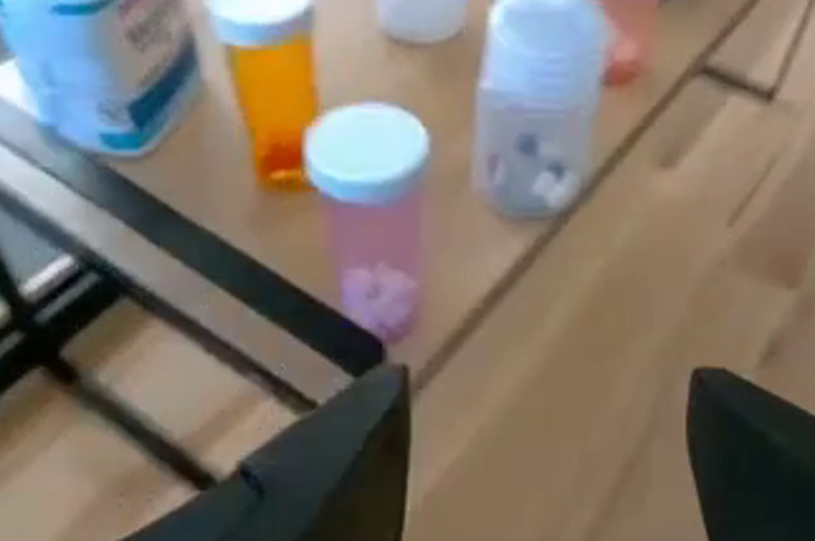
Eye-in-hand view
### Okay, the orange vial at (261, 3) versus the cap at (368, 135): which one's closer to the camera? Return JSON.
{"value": "cap"}

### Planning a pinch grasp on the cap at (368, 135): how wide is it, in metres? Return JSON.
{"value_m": 0.026}

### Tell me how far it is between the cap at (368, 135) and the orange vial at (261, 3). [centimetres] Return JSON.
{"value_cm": 5.8}

